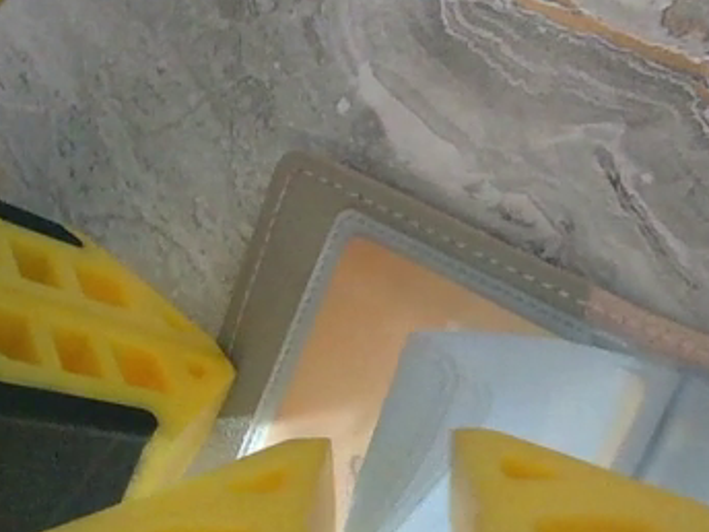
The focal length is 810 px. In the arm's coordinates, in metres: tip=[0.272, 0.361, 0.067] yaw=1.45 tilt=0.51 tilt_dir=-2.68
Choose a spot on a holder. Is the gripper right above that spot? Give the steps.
Holder: at (262, 271)
Where the gripper would land: (474, 365)
Error right in the picture ≈ -0.040 m
Error up in the picture ≈ 0.015 m
Picture right, in the arm's axes = (cos(yaw), sin(yaw)) = (cos(1.45), sin(1.45)) = (0.121, 0.993)
Picture up, in the arm's axes = (-sin(yaw), cos(yaw)) = (-0.993, 0.121)
Move = error right · picture right + error up · picture up = -0.040 · (0.121, 0.993) + 0.015 · (-0.993, 0.121) = (-0.020, -0.038) m
Target = tip + move = (0.272, 0.361) + (-0.020, -0.038) = (0.252, 0.323) m
Length of the move = √((-0.020)² + (-0.038)²) = 0.043 m
Lined up (within 0.02 m)? 0.043 ≥ 0.02, so no
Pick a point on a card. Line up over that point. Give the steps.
Card: at (351, 343)
Where the gripper would land: (474, 365)
Error right in the picture ≈ -0.023 m
Error up in the picture ≈ 0.003 m
Picture right, in the arm's axes = (cos(yaw), sin(yaw)) = (cos(1.45), sin(1.45)) = (0.121, 0.993)
Picture up, in the arm's axes = (-sin(yaw), cos(yaw)) = (-0.993, 0.121)
Move = error right · picture right + error up · picture up = -0.023 · (0.121, 0.993) + 0.003 · (-0.993, 0.121) = (-0.006, -0.022) m
Target = tip + move = (0.272, 0.361) + (-0.006, -0.022) = (0.266, 0.339) m
Length of the move = √((-0.006)² + (-0.022)²) = 0.023 m
Lined up before moving (within 0.02 m)? 0.023 ≥ 0.02, so no
